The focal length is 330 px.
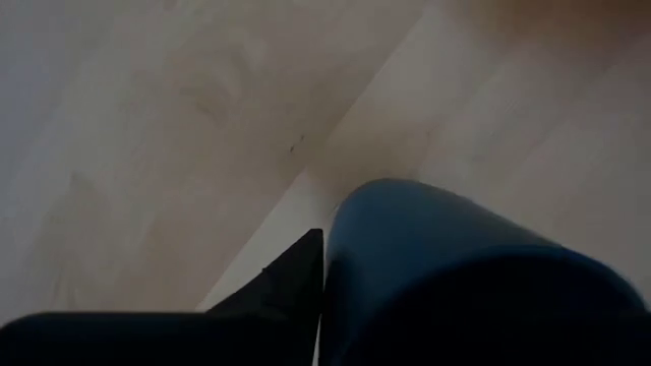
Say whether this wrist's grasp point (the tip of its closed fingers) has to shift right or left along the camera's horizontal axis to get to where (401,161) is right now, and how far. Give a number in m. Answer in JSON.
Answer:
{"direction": "right", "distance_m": 0.027}

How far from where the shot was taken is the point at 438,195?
0.555ft

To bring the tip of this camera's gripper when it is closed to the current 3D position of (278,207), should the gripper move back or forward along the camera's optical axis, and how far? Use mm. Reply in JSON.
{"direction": "forward", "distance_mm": 62}

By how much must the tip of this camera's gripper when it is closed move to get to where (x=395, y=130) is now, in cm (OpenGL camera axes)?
(2.3, 4.7, -5.5)

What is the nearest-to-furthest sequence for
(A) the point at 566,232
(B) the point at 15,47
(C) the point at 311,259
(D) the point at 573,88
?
(C) the point at 311,259, (B) the point at 15,47, (D) the point at 573,88, (A) the point at 566,232

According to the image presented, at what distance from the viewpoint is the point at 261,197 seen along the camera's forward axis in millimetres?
169

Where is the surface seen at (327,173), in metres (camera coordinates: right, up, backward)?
(-0.001, 0.007, -0.168)

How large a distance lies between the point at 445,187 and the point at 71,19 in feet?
0.63

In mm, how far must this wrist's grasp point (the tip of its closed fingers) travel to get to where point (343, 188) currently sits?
64

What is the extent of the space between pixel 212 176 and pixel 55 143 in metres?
0.07

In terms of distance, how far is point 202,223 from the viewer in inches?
6.72

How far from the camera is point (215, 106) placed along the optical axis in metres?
0.16

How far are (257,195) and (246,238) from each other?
2.5 cm

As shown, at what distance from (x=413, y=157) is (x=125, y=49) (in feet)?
0.47

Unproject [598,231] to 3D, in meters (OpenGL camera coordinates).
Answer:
(0.158, -0.026, -0.189)

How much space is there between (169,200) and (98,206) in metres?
0.04

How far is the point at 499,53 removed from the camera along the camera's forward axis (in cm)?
15.8

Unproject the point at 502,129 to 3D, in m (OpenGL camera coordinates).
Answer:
(0.090, 0.029, -0.168)

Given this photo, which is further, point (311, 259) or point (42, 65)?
point (42, 65)

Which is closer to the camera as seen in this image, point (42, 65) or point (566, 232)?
point (42, 65)

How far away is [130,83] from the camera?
0.15 m

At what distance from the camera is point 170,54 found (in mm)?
148

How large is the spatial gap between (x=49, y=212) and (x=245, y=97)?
116 mm

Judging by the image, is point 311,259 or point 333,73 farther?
point 333,73

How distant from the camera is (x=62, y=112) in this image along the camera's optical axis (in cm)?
15.2

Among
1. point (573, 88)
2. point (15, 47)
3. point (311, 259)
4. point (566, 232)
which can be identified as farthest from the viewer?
point (566, 232)

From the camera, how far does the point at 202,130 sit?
0.16 m
